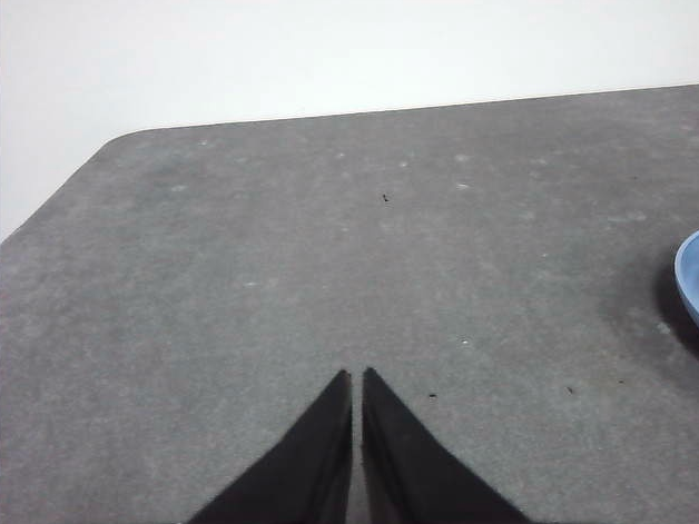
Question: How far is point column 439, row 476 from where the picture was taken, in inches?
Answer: 3.0

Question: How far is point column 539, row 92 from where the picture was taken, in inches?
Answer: 27.7

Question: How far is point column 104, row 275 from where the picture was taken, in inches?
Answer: 15.5

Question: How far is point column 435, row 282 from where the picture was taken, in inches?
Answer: 14.1

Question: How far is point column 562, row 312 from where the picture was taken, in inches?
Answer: 12.6

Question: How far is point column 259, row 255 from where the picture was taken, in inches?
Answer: 15.9

